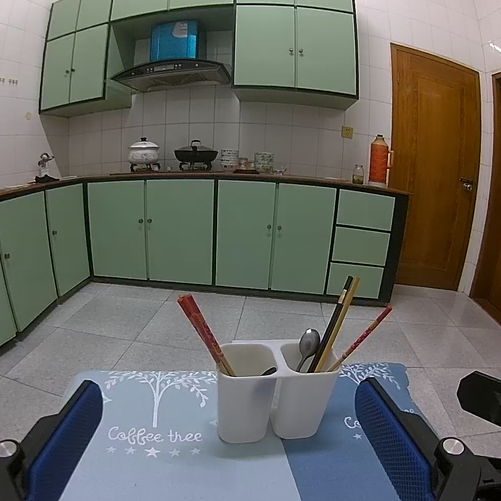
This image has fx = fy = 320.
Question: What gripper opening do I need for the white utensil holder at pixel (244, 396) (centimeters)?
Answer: 6.6 cm.

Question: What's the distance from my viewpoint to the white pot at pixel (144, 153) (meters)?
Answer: 2.016 m.

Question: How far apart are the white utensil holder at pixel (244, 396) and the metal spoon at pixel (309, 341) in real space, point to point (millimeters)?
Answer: 121 mm.

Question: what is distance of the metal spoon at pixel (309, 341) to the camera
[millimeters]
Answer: 408 mm.

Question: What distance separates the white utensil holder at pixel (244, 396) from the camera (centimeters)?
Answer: 35.1 cm.

